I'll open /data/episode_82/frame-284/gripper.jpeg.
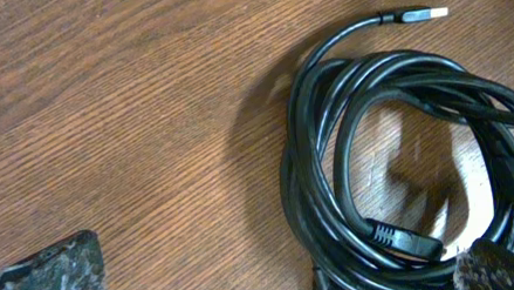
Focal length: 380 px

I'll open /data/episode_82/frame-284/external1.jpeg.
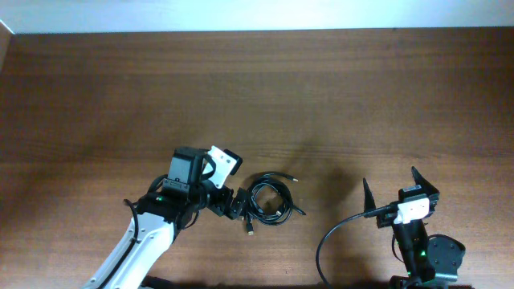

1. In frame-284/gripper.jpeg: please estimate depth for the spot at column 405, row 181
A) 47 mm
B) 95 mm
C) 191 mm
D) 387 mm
C) 191 mm
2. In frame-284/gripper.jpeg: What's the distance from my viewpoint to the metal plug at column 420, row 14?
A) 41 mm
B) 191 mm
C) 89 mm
B) 191 mm
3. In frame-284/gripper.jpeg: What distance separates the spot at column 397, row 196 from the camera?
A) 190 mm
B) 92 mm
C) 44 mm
A) 190 mm
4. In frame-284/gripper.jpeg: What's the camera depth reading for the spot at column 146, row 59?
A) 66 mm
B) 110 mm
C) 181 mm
C) 181 mm
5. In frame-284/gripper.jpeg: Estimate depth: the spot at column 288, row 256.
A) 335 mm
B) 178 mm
B) 178 mm
